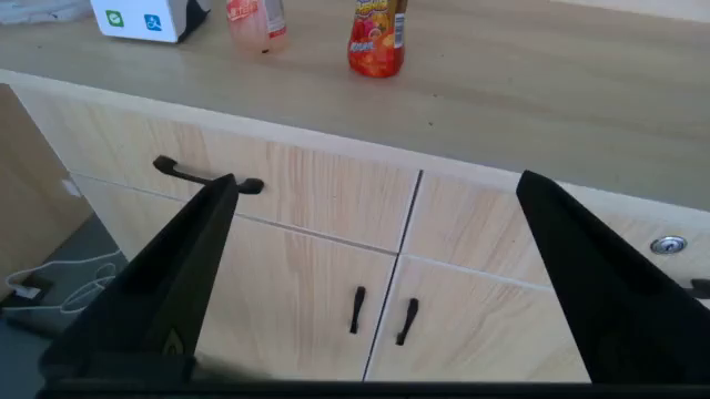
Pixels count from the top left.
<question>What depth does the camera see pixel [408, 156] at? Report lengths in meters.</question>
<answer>~0.330 m</answer>
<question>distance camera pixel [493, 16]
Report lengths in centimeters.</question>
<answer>~55.8 cm</answer>
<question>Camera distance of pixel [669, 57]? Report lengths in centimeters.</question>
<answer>~49.5 cm</answer>
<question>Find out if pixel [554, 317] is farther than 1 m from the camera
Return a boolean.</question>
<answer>False</answer>
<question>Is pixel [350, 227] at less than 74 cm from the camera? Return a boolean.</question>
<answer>True</answer>
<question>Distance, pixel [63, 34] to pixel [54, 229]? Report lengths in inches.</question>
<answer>~44.9 in</answer>
